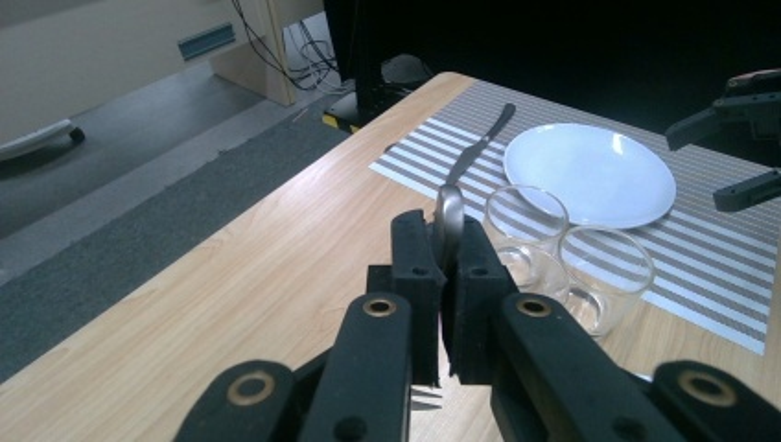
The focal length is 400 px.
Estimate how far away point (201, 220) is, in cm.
131.1
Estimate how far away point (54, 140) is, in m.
1.612
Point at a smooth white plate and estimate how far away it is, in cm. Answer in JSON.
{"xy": [610, 181], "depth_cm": 50.1}
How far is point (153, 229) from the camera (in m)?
1.290
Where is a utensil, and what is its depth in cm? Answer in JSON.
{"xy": [470, 151], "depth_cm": 55.1}
